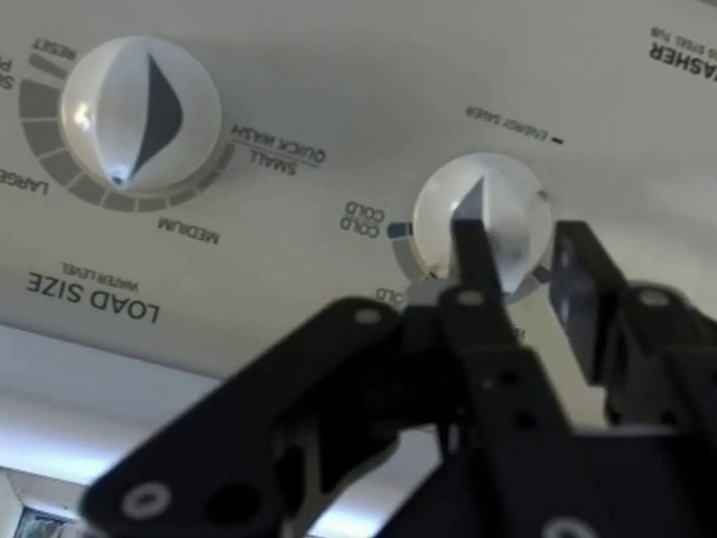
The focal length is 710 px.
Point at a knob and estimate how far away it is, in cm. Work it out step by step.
Position in the image: (139, 96)
Endpoints: (66, 141), (215, 86)
Span in the image = sqrt((215 - 66)^2 + (141 - 86)^2) = 159 px
True span ≈ 4.0 cm
Depth = focal length * true span / span in the image = 710 * 4.0 / 159 = 17.9 cm
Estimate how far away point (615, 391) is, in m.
0.13
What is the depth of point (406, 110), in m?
0.20
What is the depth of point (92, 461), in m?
0.18
